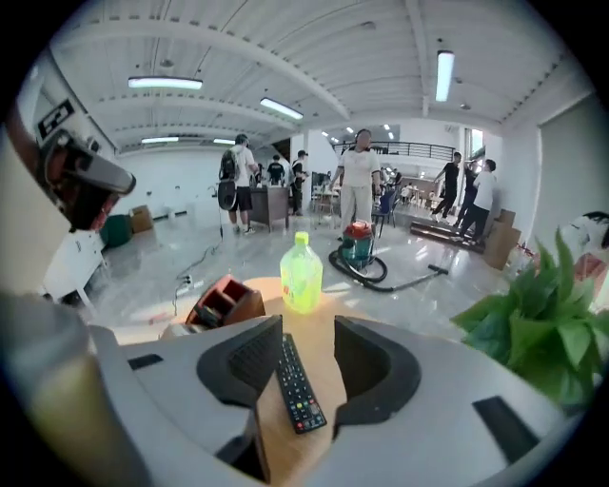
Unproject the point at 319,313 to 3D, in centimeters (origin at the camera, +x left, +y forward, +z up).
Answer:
(-3.6, 37.0, -18.7)

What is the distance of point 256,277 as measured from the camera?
4.197 ft

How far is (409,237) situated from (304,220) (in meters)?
2.318

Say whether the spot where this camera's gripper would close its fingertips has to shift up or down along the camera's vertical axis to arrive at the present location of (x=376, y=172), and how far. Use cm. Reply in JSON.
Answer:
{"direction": "up", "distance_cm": 97.7}

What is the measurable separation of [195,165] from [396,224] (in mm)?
7112

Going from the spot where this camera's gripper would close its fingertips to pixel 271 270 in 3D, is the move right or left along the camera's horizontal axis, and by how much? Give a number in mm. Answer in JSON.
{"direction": "left", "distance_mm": 335}

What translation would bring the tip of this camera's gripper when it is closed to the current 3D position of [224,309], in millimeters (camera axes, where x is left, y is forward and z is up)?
(173, 169, -89)

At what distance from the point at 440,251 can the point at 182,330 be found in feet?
9.608

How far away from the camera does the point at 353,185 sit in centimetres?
177.7

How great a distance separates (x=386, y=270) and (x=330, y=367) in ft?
4.472

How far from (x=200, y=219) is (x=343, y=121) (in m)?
4.447

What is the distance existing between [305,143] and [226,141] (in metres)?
2.927

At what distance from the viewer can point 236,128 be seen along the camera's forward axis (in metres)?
3.809

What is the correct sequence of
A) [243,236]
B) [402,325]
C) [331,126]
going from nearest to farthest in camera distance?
[402,325]
[243,236]
[331,126]

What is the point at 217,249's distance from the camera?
1776mm

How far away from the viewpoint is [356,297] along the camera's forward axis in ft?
3.487

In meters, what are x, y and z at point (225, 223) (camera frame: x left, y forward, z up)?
(1.890, 3.119, 0.521)

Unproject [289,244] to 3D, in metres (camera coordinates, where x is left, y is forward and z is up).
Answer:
(0.229, 1.998, 0.002)

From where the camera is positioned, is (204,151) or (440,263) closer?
(440,263)

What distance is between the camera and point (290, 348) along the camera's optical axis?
0.833 ft

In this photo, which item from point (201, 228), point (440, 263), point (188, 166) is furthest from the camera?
point (188, 166)

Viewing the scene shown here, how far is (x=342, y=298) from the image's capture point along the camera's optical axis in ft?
3.460

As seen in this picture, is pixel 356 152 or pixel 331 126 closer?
pixel 356 152

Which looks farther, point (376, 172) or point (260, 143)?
point (260, 143)

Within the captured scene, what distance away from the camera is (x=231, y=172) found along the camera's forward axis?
1885mm

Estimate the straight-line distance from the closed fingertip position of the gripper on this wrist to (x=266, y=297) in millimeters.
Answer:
354

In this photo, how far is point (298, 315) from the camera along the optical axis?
0.362 m
